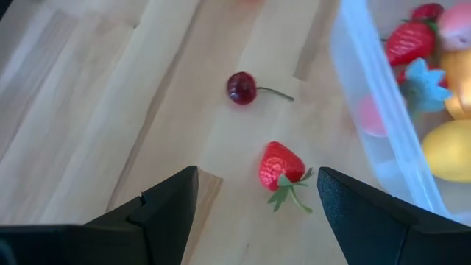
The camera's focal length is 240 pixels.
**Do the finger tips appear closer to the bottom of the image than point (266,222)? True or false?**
false

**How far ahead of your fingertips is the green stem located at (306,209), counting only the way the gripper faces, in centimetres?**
7.0 centimetres

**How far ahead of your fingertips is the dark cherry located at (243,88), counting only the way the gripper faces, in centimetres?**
9.4 centimetres

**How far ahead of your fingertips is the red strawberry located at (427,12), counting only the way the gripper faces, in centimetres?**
11.2 centimetres

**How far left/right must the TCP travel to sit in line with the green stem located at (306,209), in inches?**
1.9 inches right

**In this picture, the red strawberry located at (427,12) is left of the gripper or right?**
right

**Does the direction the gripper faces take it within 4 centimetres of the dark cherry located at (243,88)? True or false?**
true

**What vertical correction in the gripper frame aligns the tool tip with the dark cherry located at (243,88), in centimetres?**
2.5 centimetres up

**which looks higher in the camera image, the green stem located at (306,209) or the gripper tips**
the gripper tips

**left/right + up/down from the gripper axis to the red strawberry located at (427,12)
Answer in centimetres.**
14.0 centimetres right, then 8.3 centimetres up

